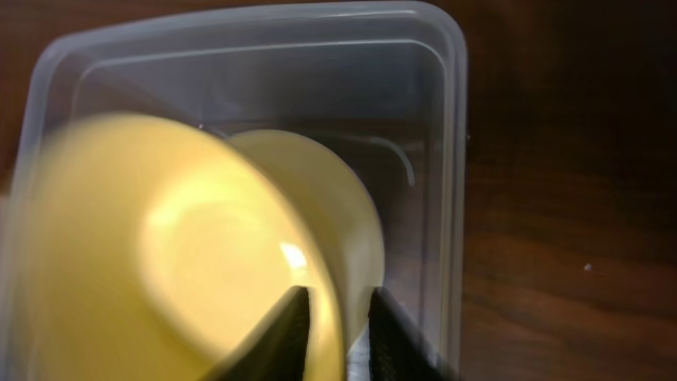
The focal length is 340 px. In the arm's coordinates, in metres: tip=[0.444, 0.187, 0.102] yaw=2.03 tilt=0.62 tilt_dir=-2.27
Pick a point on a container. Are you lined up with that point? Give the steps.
Container: at (342, 73)
Going straight down, the gripper lands at: (387, 274)
Error right in the image ≈ -0.025 m
Error up in the image ≈ 0.119 m
Image right, in the arm's axes = (cos(yaw), sin(yaw)) = (cos(2.03), sin(2.03)) = (-0.443, 0.896)
Image up, in the arm's axes = (-sin(yaw), cos(yaw)) = (-0.896, -0.443)
Move = error right × image right + error up × image up = -0.025 × (-0.443, 0.896) + 0.119 × (-0.896, -0.443) = (-0.096, -0.075) m
New position = tip + move = (0.444, 0.187) + (-0.096, -0.075) = (0.348, 0.112) m
Length of the move = √((-0.096)² + (-0.075)²) = 0.122 m
Lined up (within 0.02 m)? 0.122 ≥ 0.02, so no
